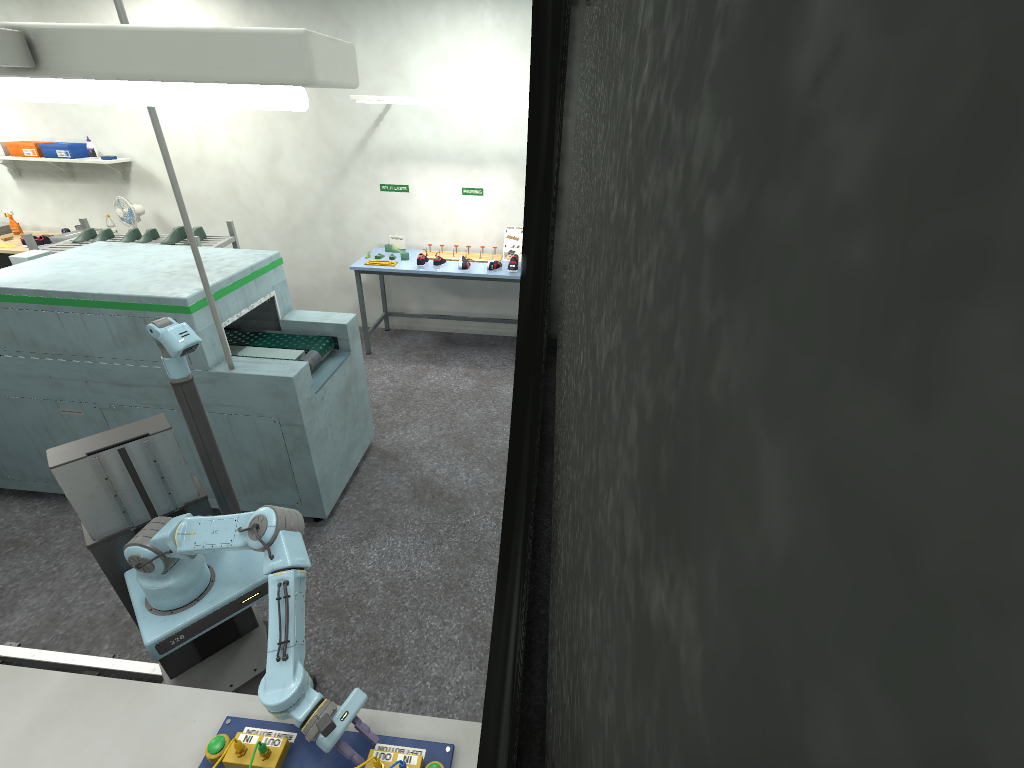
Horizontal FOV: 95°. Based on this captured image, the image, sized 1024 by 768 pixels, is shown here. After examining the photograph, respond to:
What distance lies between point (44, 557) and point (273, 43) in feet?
10.334

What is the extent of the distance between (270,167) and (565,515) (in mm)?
4173

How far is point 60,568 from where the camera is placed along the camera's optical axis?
7.470ft

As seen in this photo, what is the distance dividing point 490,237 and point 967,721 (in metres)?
4.385

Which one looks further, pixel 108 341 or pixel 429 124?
pixel 429 124

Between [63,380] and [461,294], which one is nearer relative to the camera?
[63,380]

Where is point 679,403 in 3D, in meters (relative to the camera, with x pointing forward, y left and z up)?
(0.342, -0.121, -0.014)

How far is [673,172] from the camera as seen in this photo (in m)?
0.410

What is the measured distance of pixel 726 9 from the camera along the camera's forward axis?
301 millimetres

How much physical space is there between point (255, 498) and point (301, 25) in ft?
11.528

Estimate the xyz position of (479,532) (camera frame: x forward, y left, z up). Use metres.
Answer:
(2.541, 0.175, -0.800)

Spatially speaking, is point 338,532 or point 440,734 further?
point 338,532

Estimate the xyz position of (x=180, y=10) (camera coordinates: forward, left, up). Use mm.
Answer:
(3611, 2537, 2858)

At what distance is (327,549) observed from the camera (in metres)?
2.417

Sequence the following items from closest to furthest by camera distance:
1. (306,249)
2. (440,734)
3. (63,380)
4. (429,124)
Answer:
(440,734)
(63,380)
(429,124)
(306,249)

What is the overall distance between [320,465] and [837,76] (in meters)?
2.536

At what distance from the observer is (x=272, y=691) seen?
89.8cm

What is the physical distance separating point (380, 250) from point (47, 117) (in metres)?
3.046

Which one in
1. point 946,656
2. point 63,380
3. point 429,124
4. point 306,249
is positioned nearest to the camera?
point 946,656

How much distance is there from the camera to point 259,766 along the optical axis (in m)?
0.920

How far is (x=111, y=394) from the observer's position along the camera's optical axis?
2223 mm

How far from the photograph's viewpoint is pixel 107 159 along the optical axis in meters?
4.048

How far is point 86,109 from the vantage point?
13.228 ft
